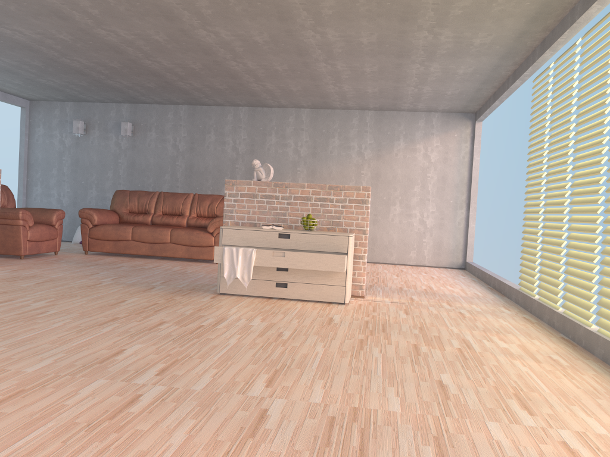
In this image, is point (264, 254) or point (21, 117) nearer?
point (264, 254)

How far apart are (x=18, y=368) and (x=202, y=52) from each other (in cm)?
427

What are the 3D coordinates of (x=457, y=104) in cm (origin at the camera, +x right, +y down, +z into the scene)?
(222, -181, 772)

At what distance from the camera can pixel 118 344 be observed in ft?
9.55

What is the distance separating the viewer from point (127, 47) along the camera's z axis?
19.0 feet

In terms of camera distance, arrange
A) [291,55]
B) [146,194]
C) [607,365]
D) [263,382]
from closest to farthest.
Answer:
1. [263,382]
2. [607,365]
3. [291,55]
4. [146,194]

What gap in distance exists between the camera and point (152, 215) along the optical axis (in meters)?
7.99

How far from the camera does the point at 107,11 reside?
186 inches

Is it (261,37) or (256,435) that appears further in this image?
(261,37)

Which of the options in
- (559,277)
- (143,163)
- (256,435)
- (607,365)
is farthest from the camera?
(143,163)

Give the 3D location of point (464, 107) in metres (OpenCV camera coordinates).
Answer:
(2.38, -1.81, 7.90)

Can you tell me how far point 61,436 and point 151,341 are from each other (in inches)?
49.9

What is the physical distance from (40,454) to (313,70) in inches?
213

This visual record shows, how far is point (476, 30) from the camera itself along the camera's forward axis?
4.67 m

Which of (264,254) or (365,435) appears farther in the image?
(264,254)

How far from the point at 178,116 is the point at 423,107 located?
4085mm

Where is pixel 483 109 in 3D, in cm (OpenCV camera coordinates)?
(258, -173, 764)

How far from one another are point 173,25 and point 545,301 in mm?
4167

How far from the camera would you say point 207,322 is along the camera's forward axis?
3.60m

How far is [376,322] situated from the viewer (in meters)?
3.89

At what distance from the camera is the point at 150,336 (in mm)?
3129

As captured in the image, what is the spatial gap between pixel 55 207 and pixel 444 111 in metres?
6.88

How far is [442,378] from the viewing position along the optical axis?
8.61 feet
